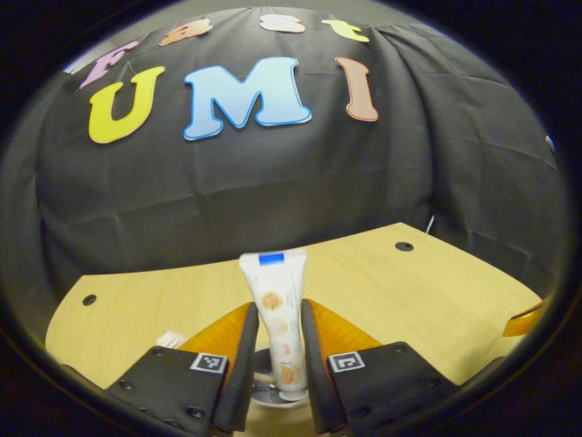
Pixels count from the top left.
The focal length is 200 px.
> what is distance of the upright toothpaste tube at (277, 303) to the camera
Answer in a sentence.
The z-distance from the camera to the upright toothpaste tube at (277, 303) is 0.123 m.
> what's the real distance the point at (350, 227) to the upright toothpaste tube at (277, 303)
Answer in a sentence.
The distance of the point at (350, 227) from the upright toothpaste tube at (277, 303) is about 0.580 m.
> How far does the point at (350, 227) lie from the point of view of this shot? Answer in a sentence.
From the lens, the point at (350, 227) is about 0.659 m away.
